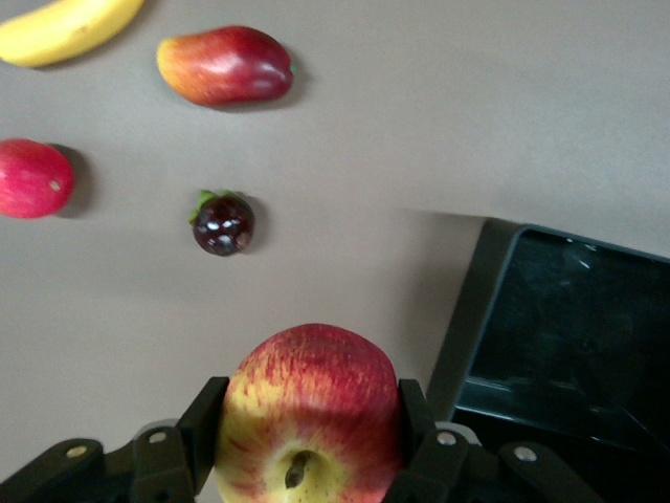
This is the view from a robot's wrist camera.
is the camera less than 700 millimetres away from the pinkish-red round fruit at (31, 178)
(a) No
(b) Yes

b

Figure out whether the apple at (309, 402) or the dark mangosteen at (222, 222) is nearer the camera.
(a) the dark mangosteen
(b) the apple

b

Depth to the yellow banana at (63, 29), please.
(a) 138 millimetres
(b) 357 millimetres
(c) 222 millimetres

b

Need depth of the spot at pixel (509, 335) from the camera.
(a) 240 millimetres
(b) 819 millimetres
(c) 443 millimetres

c

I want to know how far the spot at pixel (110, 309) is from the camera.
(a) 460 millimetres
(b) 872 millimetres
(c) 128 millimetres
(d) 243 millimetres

a

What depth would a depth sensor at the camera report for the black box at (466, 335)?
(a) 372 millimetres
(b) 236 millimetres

a

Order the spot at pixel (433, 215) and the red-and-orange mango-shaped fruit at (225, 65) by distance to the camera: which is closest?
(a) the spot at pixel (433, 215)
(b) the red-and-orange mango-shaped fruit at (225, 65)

b

